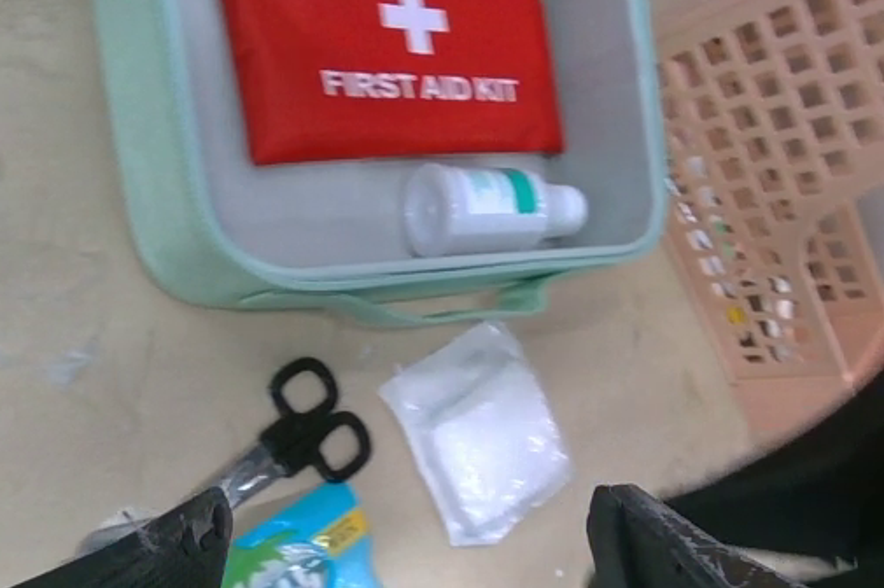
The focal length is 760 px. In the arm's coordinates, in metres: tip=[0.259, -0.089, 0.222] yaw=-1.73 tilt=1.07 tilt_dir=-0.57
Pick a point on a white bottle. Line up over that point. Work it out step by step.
White bottle: at (477, 210)
Going straight down, the gripper lands at: (148, 472)
Gap right in the image ≈ 0.130 m
Gap up in the image ≈ 0.123 m
Image right, in the arm's axes = (cos(yaw), sin(yaw)) = (cos(-1.73), sin(-1.73)) = (-0.159, -0.987)
Image up, in the arm's axes = (-sin(yaw), cos(yaw)) = (0.987, -0.159)
Move = gap right × image right + gap up × image up = 0.130 × (-0.159, -0.987) + 0.123 × (0.987, -0.159) = (0.101, -0.148) m
New position = tip + move = (0.259, -0.089) + (0.101, -0.148) = (0.360, -0.237) m
Distance to move = √(0.101² + (-0.148)²) = 0.179 m
Lined up before the move (within 0.02 m)? 0.179 ≥ 0.02, so no
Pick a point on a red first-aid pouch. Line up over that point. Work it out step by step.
Red first-aid pouch: at (389, 35)
Going straight down, the gripper lands at: (148, 472)
Gap right in the image ≈ 0.095 m
Gap up in the image ≈ 0.212 m
Image right, in the arm's axes = (cos(yaw), sin(yaw)) = (cos(-1.73), sin(-1.73)) = (-0.159, -0.987)
Image up, in the arm's axes = (-sin(yaw), cos(yaw)) = (0.987, -0.159)
Move = gap right × image right + gap up × image up = 0.095 × (-0.159, -0.987) + 0.212 × (0.987, -0.159) = (0.194, -0.127) m
New position = tip + move = (0.259, -0.089) + (0.194, -0.127) = (0.453, -0.216) m
Distance to move = √(0.194² + (-0.127)²) = 0.232 m
Lined up before the move (within 0.02 m)? 0.232 ≥ 0.02, so no
